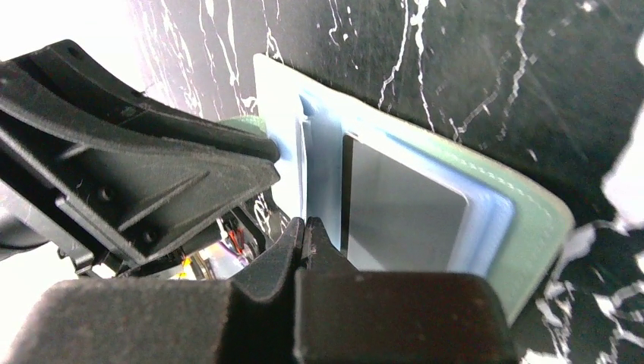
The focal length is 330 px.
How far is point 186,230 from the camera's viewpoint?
169 mm

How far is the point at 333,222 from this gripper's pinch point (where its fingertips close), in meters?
0.033

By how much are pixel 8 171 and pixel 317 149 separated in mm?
129

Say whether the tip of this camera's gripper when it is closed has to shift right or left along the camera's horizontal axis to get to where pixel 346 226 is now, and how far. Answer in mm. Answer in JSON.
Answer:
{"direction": "right", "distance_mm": 21}

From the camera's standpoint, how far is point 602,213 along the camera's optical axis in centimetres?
7.6

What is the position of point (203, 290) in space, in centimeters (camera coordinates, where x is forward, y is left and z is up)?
(3.3, 1.2, -1.1)

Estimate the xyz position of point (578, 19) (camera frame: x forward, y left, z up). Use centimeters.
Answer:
(6.6, -5.2, 3.3)

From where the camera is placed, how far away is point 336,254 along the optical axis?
0.097m

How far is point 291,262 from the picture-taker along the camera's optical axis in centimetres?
9.0

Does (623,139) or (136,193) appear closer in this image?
(623,139)

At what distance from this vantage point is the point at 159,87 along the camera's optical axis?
1.393 feet

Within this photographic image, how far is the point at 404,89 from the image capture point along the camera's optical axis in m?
0.108

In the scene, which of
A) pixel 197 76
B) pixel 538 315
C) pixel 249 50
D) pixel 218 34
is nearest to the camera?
pixel 538 315

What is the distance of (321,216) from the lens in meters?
0.181

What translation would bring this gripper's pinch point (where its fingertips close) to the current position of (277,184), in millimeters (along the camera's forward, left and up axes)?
(61, 21, 18)

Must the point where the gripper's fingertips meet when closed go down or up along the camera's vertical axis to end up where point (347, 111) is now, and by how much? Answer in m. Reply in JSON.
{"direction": "up", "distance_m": 0.048}

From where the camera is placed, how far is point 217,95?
0.256m

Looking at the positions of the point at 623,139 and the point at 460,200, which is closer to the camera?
the point at 623,139

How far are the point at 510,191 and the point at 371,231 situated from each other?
74mm

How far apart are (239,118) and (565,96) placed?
0.172 metres

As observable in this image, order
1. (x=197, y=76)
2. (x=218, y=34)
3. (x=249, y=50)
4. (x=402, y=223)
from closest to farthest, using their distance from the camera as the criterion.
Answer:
(x=402, y=223) → (x=249, y=50) → (x=218, y=34) → (x=197, y=76)

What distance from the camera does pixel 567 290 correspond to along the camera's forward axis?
3.55 inches

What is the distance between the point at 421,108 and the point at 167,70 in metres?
0.333

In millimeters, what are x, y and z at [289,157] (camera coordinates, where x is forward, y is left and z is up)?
(181, 18, 15)

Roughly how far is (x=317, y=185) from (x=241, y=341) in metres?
0.127

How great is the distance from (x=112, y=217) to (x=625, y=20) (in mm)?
185
